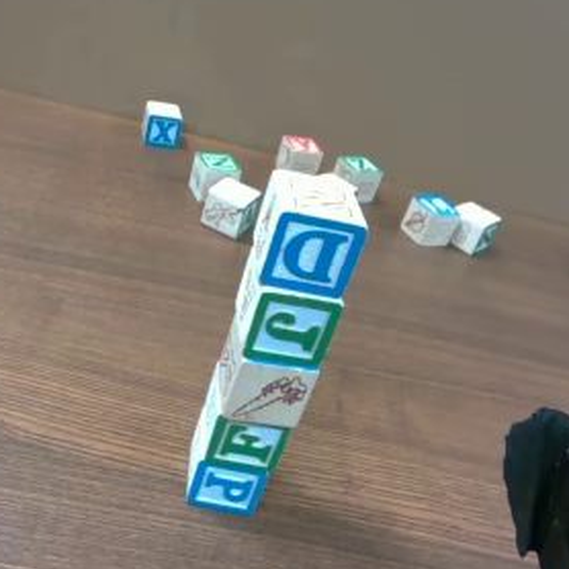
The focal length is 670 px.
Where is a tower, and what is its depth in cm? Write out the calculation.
Pixel: (277, 344)
Opposite edges: (229, 329), (322, 359)
Size in the image = √((322 - 229)² + (359 - 329)²) = 98 px
Physical size ≈ 3.5 cm
Depth = focal length · physical size / size in the image = 670 · 3.5 / 98 = 23.9 cm
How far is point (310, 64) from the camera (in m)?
0.587
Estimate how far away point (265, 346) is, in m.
0.232
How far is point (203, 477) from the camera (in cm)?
27.0
